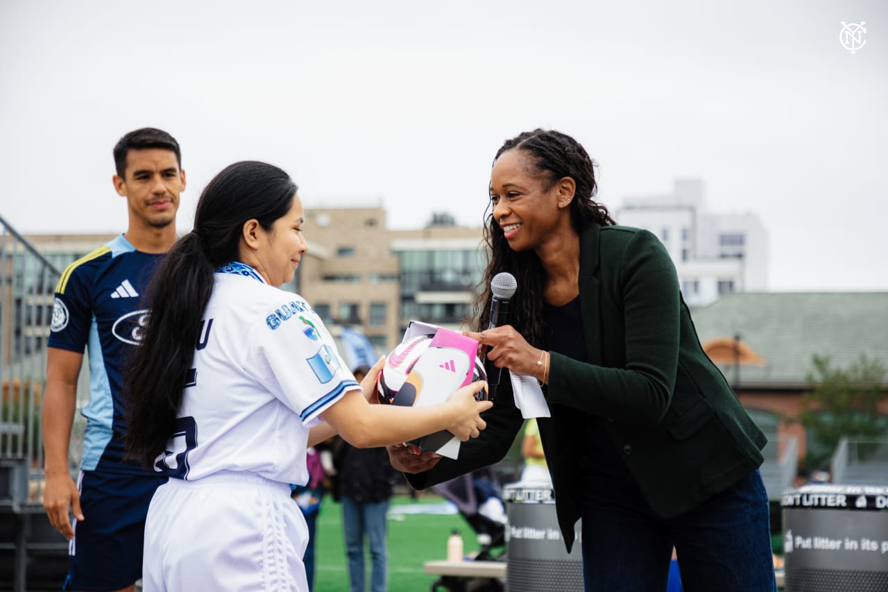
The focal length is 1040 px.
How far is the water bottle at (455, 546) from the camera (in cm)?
1012.5
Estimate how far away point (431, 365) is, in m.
3.271
